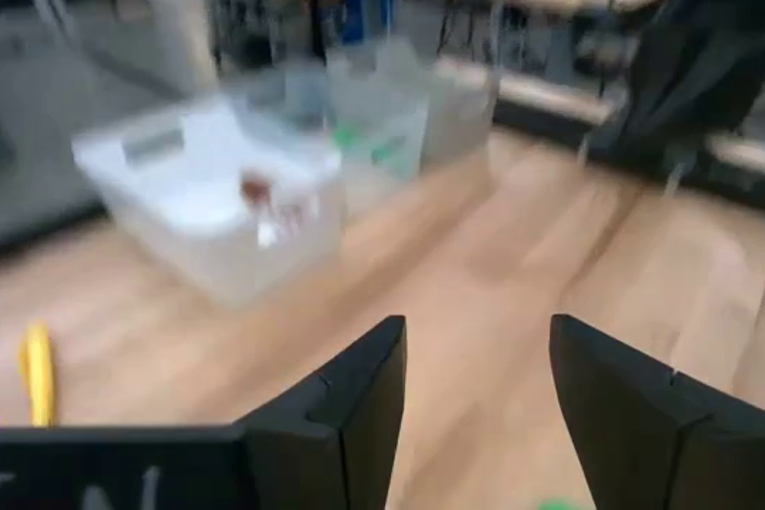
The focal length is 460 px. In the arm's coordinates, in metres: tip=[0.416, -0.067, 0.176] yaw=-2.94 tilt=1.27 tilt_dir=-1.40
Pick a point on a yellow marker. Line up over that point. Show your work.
Yellow marker: at (37, 374)
Going straight down, the gripper lands: below the picture
Error right in the picture ≈ -0.250 m
Error up in the picture ≈ 0.110 m
Picture right, in the arm's axes = (cos(yaw), sin(yaw)) = (cos(-2.94), sin(-2.94)) = (-0.980, -0.200)
Picture up, in the arm's axes = (-sin(yaw), cos(yaw)) = (0.200, -0.980)
Move = error right * picture right + error up * picture up = -0.250 * (-0.980, -0.200) + 0.110 * (0.200, -0.980) = (0.267, -0.058) m
Goal = tip + move = (0.416, -0.067) + (0.267, -0.058) = (0.683, -0.125) m
Distance to move = sqrt(0.267^2 + (-0.058)^2) = 0.273 m
Lined up before the move (within 0.02 m)? 0.273 >= 0.02, so no
